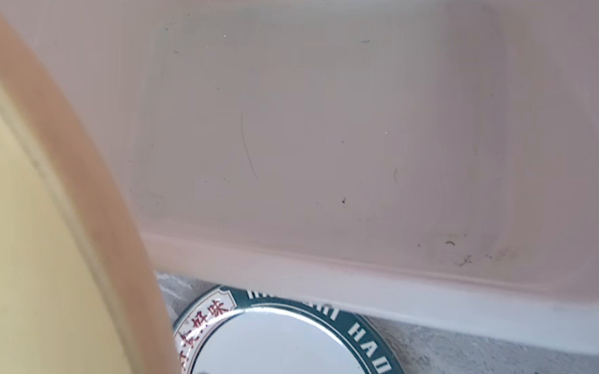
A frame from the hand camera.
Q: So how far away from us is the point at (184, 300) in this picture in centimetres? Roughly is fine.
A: approx. 37 centimetres
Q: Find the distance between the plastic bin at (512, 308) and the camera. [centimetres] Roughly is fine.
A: approx. 16 centimetres
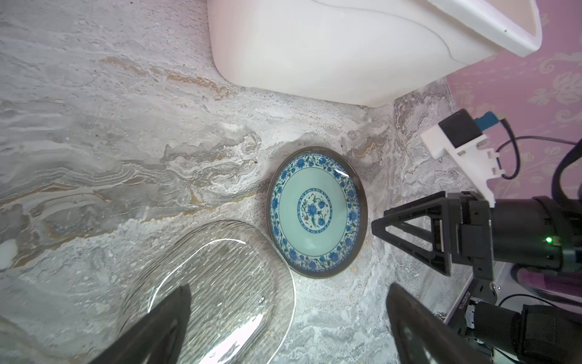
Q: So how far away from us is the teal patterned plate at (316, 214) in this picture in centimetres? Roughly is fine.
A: approx. 27 centimetres
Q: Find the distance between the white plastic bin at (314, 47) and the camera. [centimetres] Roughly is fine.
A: approx. 18 centimetres
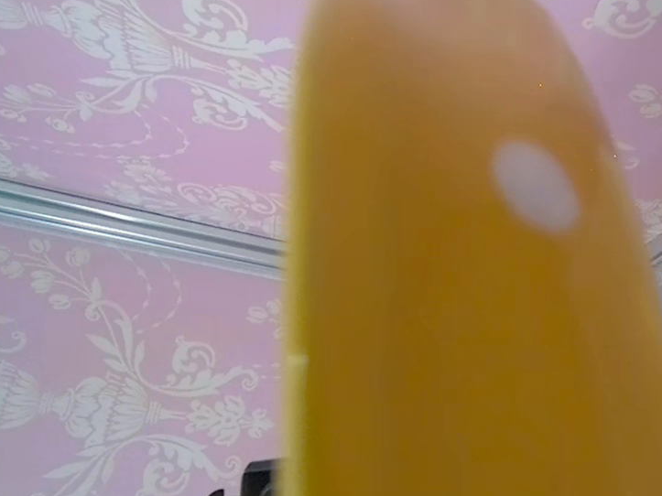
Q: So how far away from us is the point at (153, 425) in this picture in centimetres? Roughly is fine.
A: approx. 82 centimetres
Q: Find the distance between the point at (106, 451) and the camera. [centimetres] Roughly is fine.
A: approx. 81 centimetres
